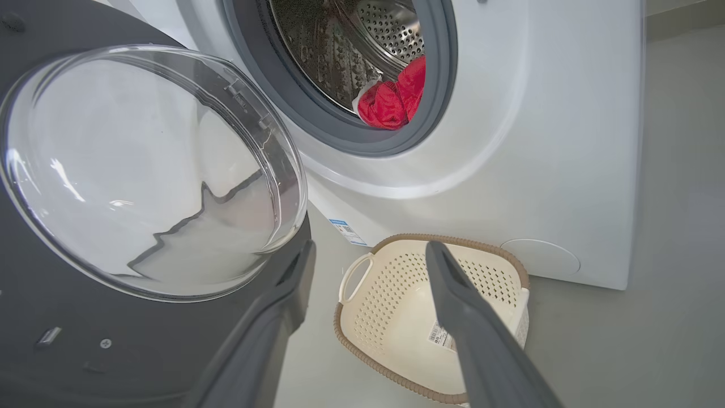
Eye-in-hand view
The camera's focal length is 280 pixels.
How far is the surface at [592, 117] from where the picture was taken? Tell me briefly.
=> The depth is 24.4 centimeters.
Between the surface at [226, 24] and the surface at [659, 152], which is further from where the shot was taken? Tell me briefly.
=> I think the surface at [659, 152].
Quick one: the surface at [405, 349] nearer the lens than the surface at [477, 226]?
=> No.
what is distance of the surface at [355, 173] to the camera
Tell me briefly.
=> Roughly 54.6 centimeters.
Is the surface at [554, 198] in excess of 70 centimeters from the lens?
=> No.
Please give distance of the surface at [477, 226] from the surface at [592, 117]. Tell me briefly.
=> It's about 23.7 centimeters.
